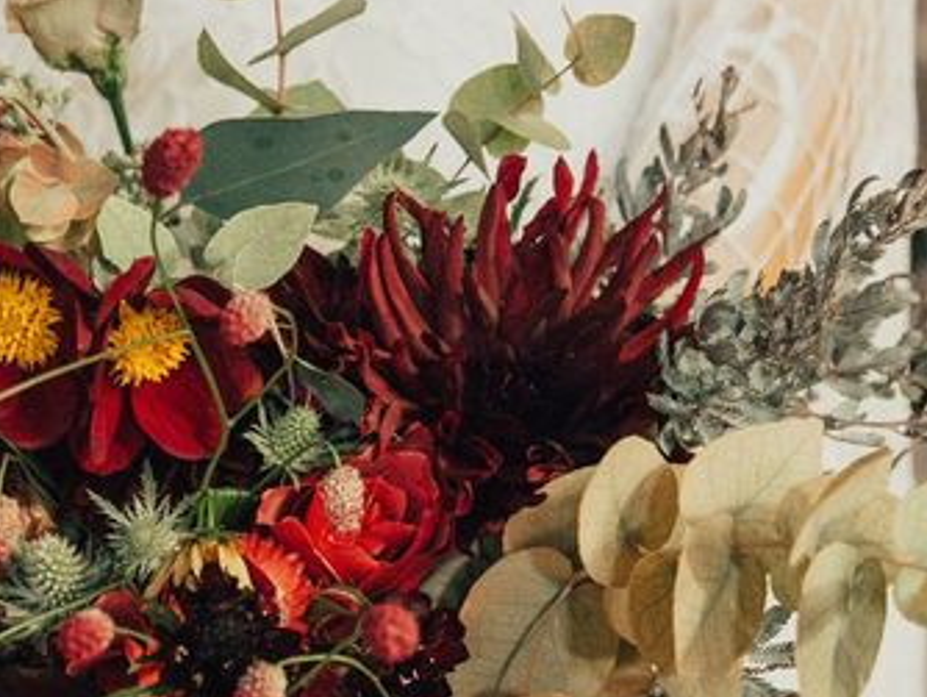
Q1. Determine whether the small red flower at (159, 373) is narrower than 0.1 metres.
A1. Yes.

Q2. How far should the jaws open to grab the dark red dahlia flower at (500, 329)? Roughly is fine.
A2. Something like 0.11 metres.

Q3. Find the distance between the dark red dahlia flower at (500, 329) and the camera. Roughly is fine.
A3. 0.88 metres, roughly.

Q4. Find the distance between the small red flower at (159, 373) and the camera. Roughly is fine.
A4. Its depth is about 0.88 metres.

